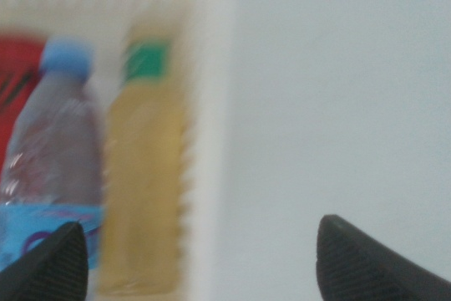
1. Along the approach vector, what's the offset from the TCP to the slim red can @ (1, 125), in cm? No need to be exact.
17
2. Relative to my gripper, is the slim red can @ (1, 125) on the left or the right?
left
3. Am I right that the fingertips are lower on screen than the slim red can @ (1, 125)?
yes
